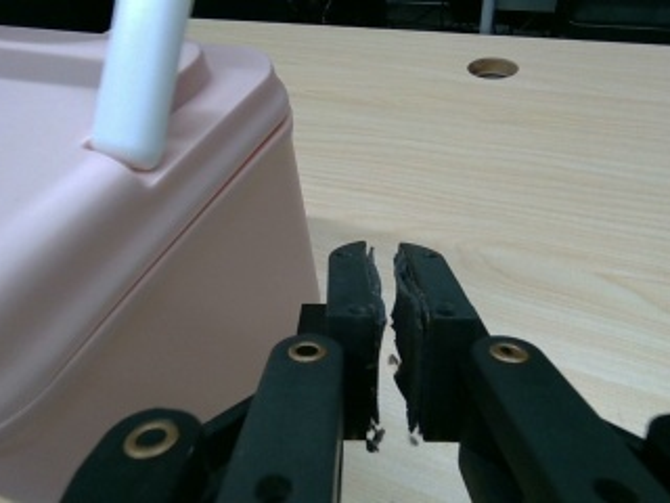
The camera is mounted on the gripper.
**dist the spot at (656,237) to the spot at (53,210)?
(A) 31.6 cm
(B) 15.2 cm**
A

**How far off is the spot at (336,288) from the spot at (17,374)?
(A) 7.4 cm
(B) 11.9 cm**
A

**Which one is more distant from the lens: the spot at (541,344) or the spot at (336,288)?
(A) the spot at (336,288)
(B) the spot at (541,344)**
B

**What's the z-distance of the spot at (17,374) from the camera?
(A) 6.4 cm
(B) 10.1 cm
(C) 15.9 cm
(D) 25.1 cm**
B

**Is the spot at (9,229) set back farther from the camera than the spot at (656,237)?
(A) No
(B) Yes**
A

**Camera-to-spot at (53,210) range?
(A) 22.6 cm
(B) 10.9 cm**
B

